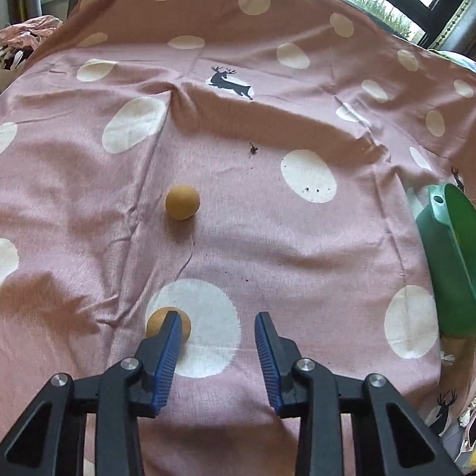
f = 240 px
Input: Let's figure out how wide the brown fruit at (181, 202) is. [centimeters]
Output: 2.5 centimeters
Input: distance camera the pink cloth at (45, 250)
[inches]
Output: 5.9 inches
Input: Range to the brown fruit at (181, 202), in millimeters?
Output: 168 millimeters
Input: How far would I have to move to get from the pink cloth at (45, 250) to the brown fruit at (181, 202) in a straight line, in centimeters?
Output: 11.4 centimeters
